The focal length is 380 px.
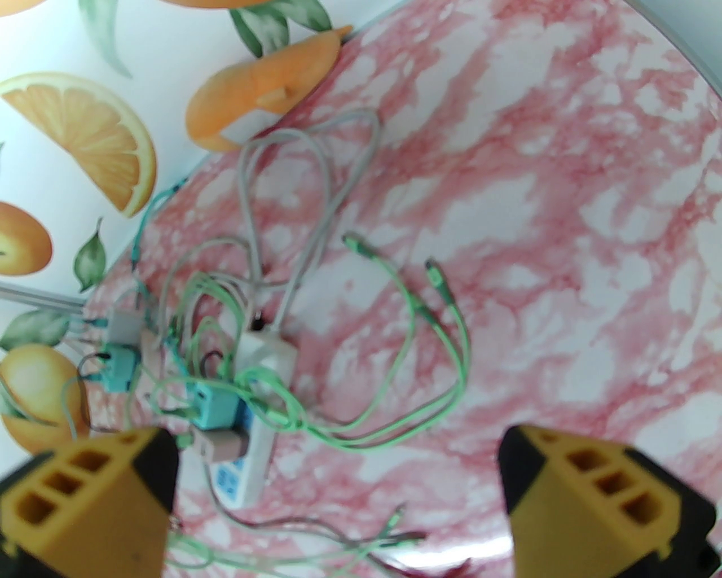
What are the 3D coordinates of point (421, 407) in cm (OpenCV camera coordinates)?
(6.1, 9.9, 26.0)

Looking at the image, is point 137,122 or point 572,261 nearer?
point 572,261

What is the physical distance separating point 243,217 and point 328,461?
27.2 cm

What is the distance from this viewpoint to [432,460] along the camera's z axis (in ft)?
0.81

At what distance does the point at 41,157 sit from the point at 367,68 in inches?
18.78

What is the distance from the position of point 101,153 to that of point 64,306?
51.4 centimetres

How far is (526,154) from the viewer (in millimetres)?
245

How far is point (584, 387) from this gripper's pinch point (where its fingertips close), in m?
0.19

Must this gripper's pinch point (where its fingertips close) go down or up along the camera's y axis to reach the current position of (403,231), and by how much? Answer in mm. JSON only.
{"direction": "up", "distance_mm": 83}

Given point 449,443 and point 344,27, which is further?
point 344,27

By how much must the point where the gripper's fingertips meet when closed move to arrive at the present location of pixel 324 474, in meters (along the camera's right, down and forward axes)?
(-0.015, 0.128, 0.205)

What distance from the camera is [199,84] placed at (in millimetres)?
411

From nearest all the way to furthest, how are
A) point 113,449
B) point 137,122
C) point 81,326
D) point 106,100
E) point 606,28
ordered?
point 113,449 → point 606,28 → point 106,100 → point 137,122 → point 81,326

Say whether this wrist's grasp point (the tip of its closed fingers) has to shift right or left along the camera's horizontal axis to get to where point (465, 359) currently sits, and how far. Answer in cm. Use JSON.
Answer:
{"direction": "right", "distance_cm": 8.6}

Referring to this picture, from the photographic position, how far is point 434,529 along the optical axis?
0.752ft

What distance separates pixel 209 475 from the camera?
0.38 meters

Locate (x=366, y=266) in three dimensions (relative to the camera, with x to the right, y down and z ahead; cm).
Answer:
(2.3, -0.6, 31.0)

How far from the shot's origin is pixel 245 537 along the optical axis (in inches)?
13.16

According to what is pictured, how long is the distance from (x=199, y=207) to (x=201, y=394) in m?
0.27

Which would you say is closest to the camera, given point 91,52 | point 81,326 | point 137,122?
point 91,52

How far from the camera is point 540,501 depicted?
0.07 m

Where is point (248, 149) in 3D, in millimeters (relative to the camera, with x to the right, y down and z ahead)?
(-109, -150, 431)

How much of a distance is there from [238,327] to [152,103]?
0.31 metres

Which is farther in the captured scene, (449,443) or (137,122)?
(137,122)

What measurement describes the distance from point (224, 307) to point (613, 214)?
386mm

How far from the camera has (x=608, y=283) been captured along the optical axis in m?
0.20

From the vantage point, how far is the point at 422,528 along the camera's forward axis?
23.5 centimetres
